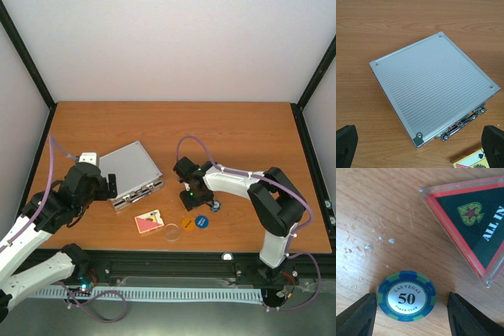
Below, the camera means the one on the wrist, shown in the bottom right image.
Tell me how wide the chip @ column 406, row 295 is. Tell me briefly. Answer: Roughly 4 cm.
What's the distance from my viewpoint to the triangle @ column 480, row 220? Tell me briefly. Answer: 7 cm from the camera.
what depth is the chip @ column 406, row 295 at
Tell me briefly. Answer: About 9 cm.
